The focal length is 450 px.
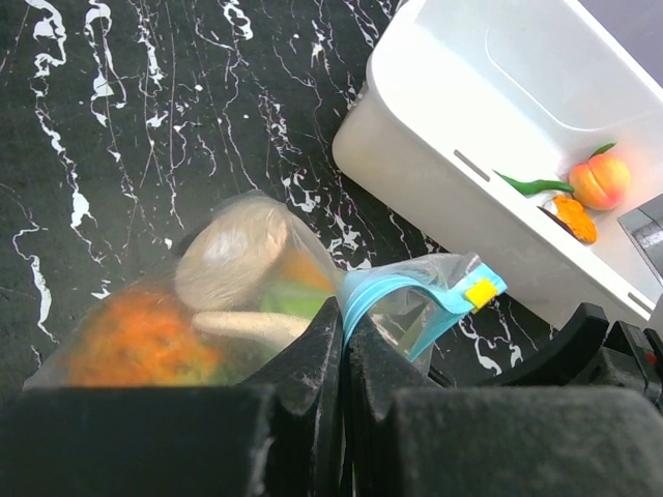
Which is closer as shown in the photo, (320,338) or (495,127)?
(320,338)

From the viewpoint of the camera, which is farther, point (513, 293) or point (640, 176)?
point (640, 176)

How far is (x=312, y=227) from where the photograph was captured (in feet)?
1.40

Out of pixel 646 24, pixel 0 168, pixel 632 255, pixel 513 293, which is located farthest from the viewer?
pixel 646 24

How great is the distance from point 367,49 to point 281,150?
0.624 ft

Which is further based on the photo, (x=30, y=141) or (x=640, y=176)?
(x=640, y=176)

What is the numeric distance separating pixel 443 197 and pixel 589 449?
1.248 feet

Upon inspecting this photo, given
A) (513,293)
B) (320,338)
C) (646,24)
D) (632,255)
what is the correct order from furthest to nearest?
(646,24) > (632,255) > (513,293) > (320,338)

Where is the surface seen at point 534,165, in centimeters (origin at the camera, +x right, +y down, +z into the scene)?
(27.6, -11.4, 59.8)

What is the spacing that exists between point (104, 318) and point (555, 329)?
489 mm

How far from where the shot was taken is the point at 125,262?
348 mm

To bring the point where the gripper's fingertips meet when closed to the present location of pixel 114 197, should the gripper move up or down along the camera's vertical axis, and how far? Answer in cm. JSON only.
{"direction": "up", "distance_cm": 6.0}

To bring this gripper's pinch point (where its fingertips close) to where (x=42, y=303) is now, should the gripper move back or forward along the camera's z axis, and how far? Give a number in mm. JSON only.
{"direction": "forward", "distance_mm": 169}

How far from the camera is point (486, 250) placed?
44.1 centimetres

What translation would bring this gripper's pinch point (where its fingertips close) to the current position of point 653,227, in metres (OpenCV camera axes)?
(0.119, -0.028, 0.016)

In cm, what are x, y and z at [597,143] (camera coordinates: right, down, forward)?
(36.4, -14.4, 59.4)

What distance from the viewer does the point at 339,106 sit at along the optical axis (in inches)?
19.07

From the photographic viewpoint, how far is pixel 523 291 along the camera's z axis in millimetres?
481

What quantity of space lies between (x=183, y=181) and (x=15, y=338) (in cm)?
16.7

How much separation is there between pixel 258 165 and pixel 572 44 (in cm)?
39.8

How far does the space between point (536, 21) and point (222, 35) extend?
0.36 m

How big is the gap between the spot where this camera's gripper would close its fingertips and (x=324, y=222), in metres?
0.29

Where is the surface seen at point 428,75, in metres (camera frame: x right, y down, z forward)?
(0.121, -0.216, 0.555)

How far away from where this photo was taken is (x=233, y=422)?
38 mm

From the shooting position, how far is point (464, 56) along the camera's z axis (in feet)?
1.88

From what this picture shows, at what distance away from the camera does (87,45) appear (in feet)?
1.26

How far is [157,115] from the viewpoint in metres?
0.39
